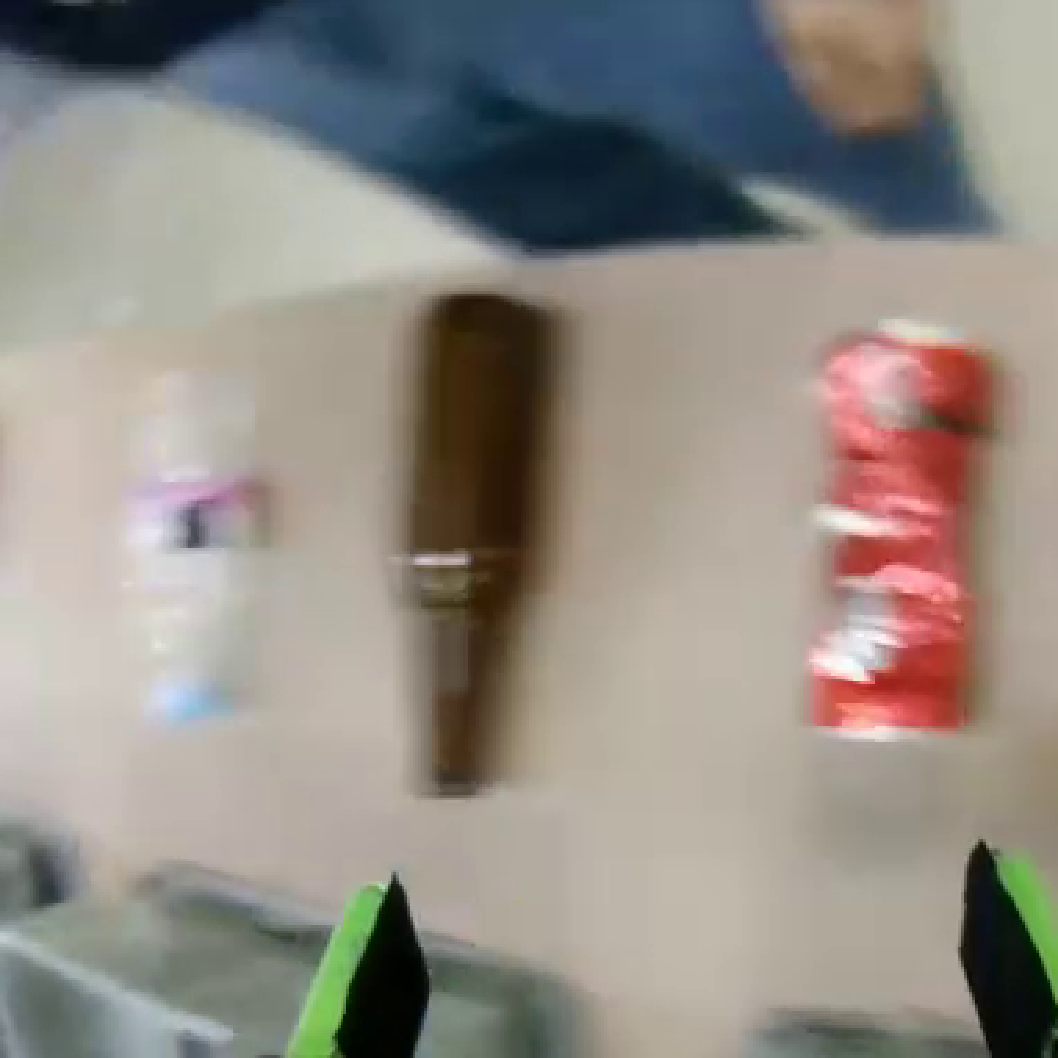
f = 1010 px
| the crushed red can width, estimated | 4.7 cm |
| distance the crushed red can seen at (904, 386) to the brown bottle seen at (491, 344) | 16.6 cm |
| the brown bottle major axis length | 19.7 cm |
